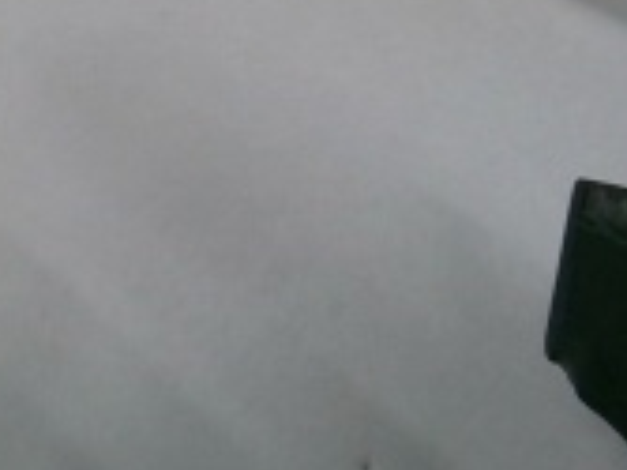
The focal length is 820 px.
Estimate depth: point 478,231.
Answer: 14.8 cm
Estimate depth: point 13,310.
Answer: 12.9 cm
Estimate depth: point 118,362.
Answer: 12.7 cm
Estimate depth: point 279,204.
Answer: 14.5 cm
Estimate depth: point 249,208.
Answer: 14.4 cm
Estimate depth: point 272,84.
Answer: 16.0 cm
